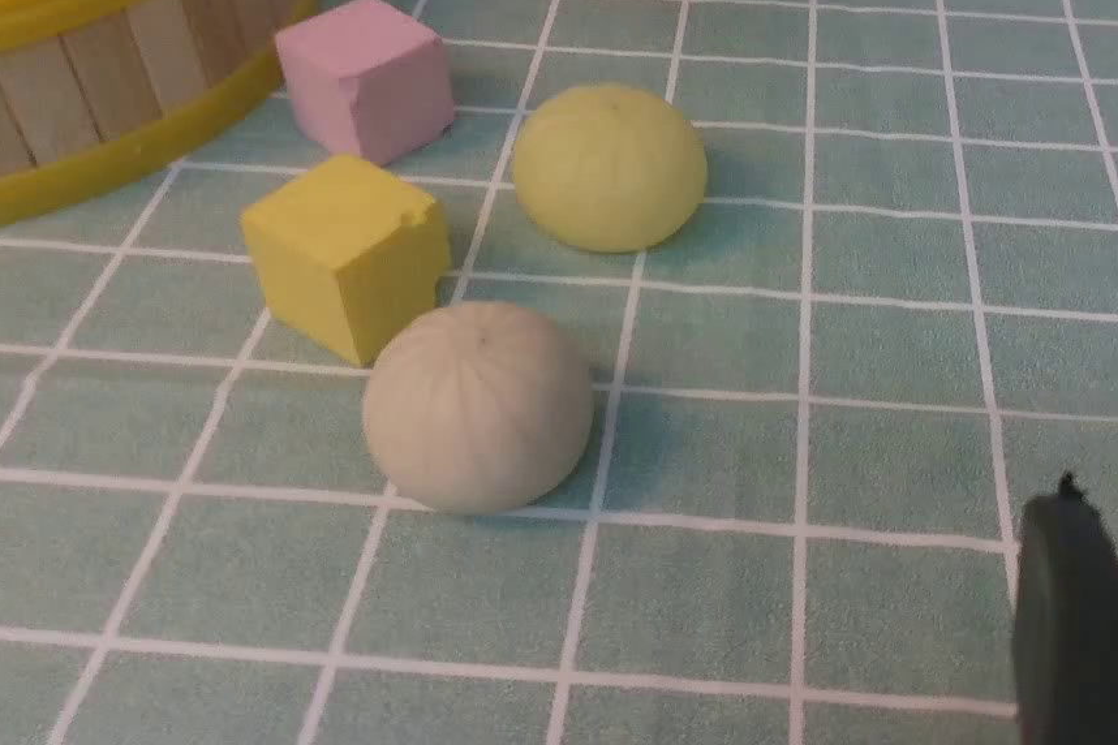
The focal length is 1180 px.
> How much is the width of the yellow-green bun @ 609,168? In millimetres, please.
Roughly 56 mm.
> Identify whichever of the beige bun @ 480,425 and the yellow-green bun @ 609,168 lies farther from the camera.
The yellow-green bun.
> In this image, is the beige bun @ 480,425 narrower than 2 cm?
No.
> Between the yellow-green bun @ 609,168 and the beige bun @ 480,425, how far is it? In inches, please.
Roughly 3.8 in.
